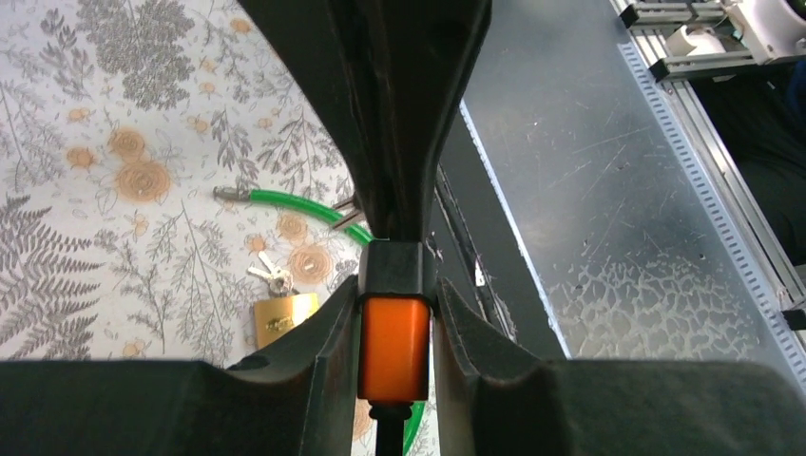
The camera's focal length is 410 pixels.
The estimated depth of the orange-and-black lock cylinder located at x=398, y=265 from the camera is 11 cm.
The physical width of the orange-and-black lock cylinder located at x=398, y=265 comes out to 2 cm.
